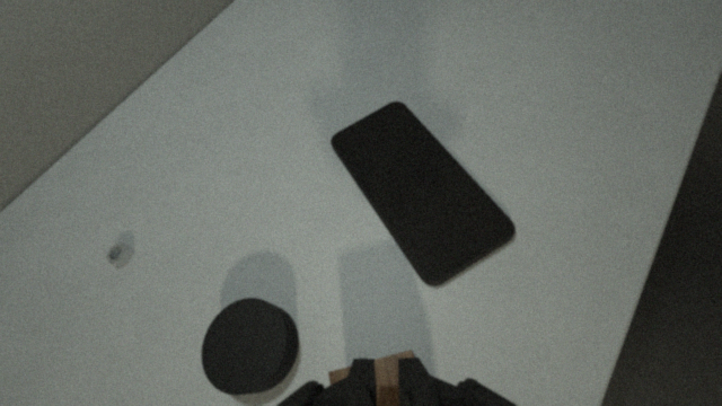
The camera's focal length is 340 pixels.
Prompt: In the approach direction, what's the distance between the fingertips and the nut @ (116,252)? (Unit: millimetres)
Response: Around 145 mm to go.

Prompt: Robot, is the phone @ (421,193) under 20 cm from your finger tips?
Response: Yes

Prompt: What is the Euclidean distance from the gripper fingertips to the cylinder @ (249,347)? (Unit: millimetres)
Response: The fingertips are 106 mm from the cylinder @ (249,347).

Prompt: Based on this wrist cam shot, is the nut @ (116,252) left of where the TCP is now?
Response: Yes

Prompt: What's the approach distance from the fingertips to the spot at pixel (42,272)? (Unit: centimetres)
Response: 15.3 cm more.

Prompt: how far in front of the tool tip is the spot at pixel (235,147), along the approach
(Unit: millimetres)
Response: Around 184 mm to go.

